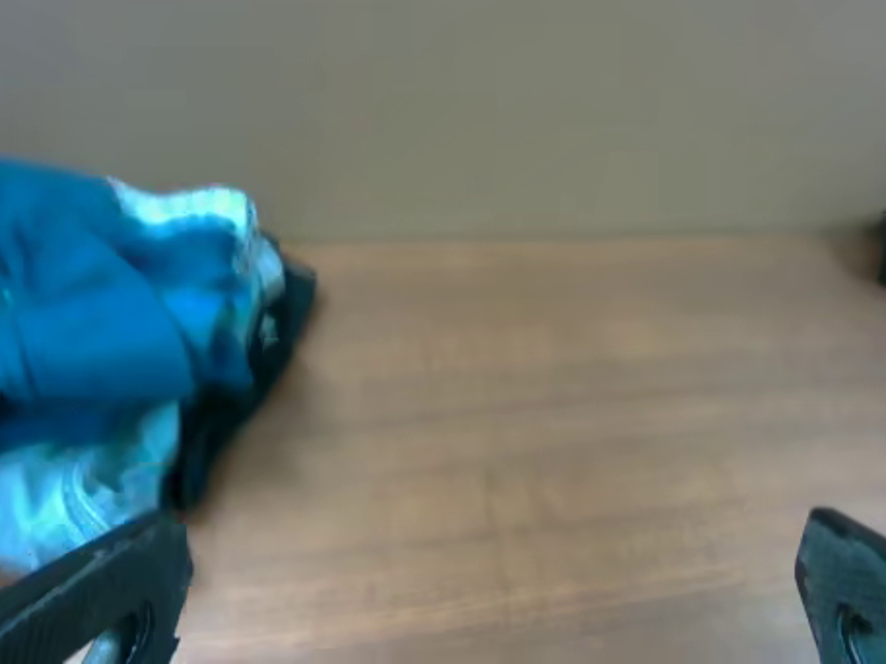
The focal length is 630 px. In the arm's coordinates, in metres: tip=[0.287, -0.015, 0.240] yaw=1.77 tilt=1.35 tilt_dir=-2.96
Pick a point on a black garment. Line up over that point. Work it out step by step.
Black garment: at (214, 414)
Going straight down, the gripper lands: below the image
Error right in the image ~ -0.154 m
Error up in the image ~ 0.213 m
Image right, in the arm's axes = (cos(yaw), sin(yaw)) = (cos(1.77), sin(1.77)) = (-0.198, 0.980)
Image up, in the arm's axes = (-sin(yaw), cos(yaw)) = (-0.980, -0.198)
Move = error right * image right + error up * image up = -0.154 * (-0.198, 0.980) + 0.213 * (-0.980, -0.198) = (-0.178, -0.193) m
New position = tip + move = (0.287, -0.015) + (-0.178, -0.193) = (0.109, -0.208) m
Distance to move = sqrt((-0.178)**2 + (-0.193)**2) = 0.263 m
Lined up to begin with (within 0.02 m)? 0.263 >= 0.02, so no
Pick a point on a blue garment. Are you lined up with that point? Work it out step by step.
Blue garment: at (55, 307)
Going straight down, the gripper lands: below the image
Error right in the image ~ -0.230 m
Error up in the image ~ 0.217 m
Image right, in the arm's axes = (cos(yaw), sin(yaw)) = (cos(1.77), sin(1.77)) = (-0.198, 0.980)
Image up, in the arm's axes = (-sin(yaw), cos(yaw)) = (-0.980, -0.198)
Move = error right * image right + error up * image up = -0.230 * (-0.198, 0.980) + 0.217 * (-0.980, -0.198) = (-0.167, -0.268) m
New position = tip + move = (0.287, -0.015) + (-0.167, -0.268) = (0.120, -0.283) m
Distance to move = sqrt((-0.167)**2 + (-0.268)**2) = 0.316 m
Lined up (within 0.02 m)? 0.316 >= 0.02, so no
